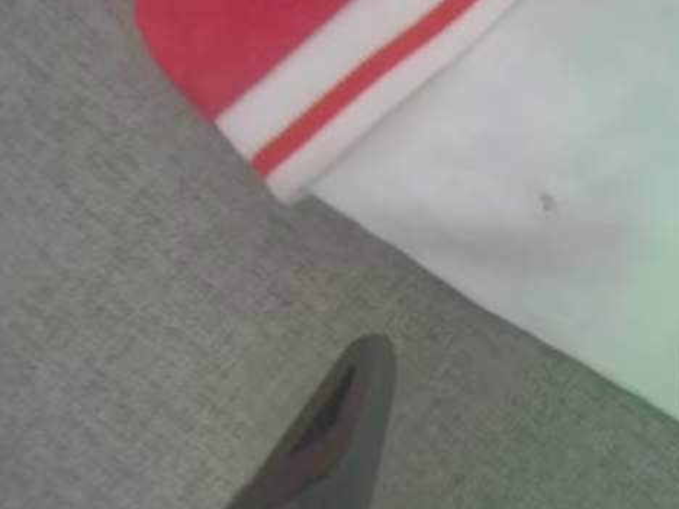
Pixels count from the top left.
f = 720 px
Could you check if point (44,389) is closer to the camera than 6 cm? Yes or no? No.
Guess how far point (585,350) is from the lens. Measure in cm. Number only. 12.7
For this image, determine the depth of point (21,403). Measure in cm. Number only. 14.5
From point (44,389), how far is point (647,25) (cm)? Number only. 12.4
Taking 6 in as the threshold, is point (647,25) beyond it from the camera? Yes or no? No.
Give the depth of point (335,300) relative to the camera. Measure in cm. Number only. 13.6
